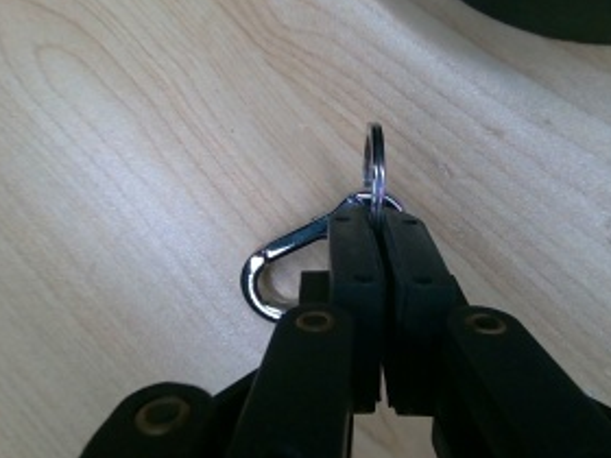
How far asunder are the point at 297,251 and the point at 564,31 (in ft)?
0.296

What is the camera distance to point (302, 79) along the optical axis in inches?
5.19

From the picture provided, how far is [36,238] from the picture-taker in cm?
14.2

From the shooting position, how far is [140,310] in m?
0.137

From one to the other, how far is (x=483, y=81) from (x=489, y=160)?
21 mm

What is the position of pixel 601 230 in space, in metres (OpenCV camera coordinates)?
(0.079, 0.000, 0.121)

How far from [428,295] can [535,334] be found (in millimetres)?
66

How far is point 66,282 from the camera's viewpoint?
140 millimetres

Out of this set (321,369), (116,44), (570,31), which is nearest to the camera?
(321,369)

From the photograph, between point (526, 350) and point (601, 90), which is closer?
point (526, 350)

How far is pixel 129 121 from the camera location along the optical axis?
0.454 ft

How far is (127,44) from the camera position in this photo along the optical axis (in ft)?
0.455

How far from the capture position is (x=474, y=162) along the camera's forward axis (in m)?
0.126

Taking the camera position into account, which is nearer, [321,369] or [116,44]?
[321,369]

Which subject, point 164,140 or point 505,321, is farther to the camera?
point 164,140

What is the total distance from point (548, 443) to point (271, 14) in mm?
124

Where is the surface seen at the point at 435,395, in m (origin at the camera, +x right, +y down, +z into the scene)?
(0.022, 0.028, 0.077)

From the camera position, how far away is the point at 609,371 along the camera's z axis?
4.74 inches

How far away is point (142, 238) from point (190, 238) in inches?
0.55

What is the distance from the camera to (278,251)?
0.430 ft

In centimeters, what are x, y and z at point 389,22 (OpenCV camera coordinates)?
(2.3, -5.7, 12.9)

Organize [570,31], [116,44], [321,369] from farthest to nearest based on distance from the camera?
1. [116,44]
2. [570,31]
3. [321,369]

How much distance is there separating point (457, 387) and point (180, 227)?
0.092 m
